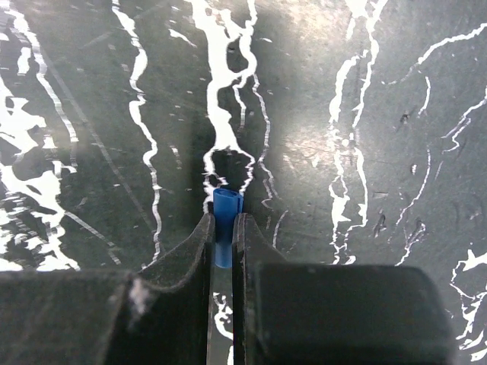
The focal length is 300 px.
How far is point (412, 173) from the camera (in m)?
0.146
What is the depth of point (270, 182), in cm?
14.9
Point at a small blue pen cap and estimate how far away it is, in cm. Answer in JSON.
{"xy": [227, 205], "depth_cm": 13.8}
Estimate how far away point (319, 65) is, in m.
0.126
